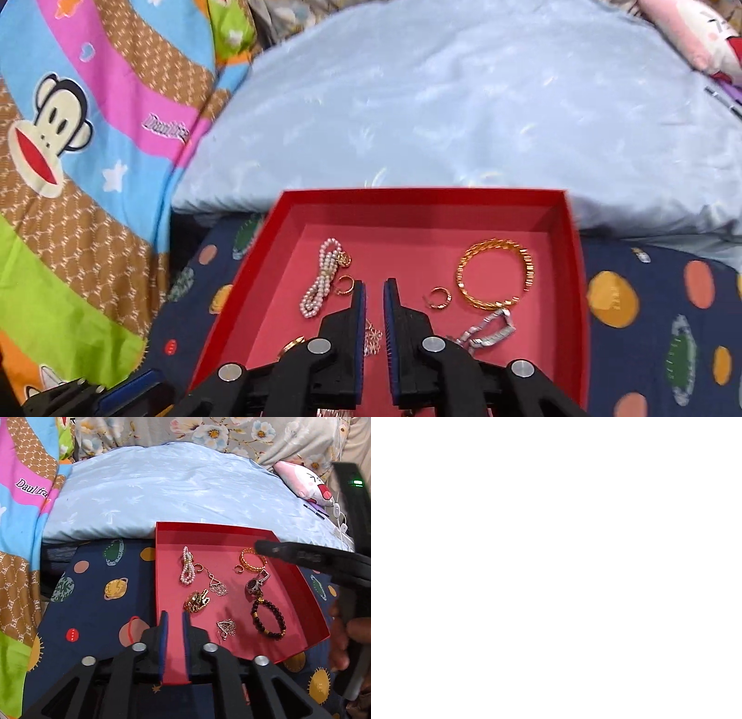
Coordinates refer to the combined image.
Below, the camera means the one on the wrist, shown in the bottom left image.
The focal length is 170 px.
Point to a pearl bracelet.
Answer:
(187,569)

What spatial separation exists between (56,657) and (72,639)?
37 mm

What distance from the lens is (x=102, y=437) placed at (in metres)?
0.66

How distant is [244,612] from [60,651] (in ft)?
0.86

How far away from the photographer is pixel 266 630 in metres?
0.21

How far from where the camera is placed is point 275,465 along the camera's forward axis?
83.0 centimetres

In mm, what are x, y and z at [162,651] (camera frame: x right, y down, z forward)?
(-11, 42, 77)

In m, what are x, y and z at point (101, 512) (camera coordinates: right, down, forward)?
(-0.165, -0.111, 0.286)

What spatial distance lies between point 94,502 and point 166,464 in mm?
412

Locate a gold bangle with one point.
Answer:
(252, 562)

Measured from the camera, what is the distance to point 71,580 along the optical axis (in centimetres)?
22.5

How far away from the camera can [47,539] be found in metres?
0.24

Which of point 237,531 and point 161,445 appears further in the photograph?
point 161,445

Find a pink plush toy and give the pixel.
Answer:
(307,482)

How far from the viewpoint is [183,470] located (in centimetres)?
54.1

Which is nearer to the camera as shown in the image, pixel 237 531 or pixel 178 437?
pixel 237 531

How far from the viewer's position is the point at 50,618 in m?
0.17

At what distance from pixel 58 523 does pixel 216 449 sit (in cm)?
98.2

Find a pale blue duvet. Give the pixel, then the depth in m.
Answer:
(175,488), 0.404 m

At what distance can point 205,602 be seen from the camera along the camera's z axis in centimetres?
22.1

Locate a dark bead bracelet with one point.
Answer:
(269,618)

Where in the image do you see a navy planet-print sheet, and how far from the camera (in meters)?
(110, 591), 0.223 meters
